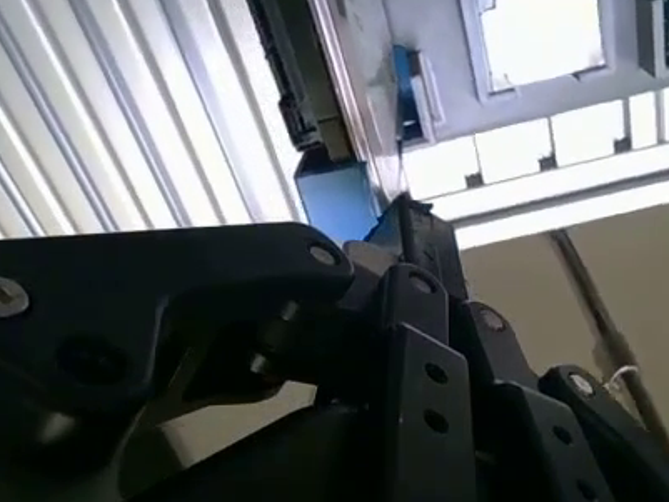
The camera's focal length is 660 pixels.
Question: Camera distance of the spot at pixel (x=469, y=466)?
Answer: Close to 7.8 centimeters.

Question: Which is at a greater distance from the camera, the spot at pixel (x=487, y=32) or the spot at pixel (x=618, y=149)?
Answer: The spot at pixel (x=618, y=149) is deeper.

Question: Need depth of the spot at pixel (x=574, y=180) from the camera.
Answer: 34.0 centimeters from the camera.

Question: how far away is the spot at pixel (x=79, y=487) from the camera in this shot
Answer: Somewhere near 7.1 centimeters.

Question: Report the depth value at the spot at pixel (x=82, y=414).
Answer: I'd say 6.8 centimeters.

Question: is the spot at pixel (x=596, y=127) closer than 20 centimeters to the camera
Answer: No

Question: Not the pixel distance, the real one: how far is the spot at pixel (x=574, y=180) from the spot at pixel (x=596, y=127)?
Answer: Close to 3.0 centimeters.

